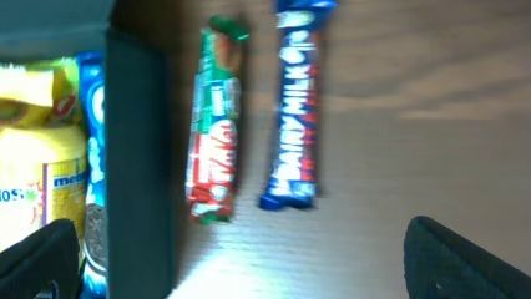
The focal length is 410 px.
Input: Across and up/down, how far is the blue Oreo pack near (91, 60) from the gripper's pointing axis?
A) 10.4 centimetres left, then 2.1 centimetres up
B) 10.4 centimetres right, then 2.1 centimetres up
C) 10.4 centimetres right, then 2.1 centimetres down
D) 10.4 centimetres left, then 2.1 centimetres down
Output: D
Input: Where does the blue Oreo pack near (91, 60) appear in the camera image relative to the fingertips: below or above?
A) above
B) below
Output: A
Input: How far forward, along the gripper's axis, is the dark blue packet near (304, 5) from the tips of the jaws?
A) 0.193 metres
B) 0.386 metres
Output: A
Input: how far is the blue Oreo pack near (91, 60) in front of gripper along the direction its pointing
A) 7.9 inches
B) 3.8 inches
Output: A
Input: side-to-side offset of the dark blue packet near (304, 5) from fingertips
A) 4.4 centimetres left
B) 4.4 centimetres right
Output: B
